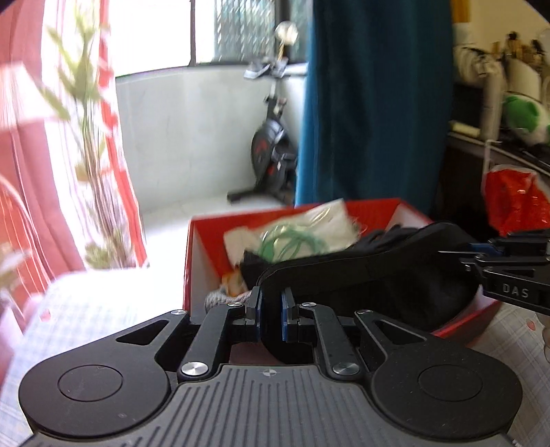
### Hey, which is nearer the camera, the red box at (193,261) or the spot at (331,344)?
The spot at (331,344)

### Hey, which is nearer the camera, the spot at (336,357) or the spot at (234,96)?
The spot at (336,357)

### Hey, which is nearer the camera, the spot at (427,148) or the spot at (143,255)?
The spot at (427,148)

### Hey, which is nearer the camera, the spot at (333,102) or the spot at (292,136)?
The spot at (333,102)

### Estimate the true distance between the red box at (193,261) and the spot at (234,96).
1857 millimeters

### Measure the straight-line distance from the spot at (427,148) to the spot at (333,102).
204 millimeters

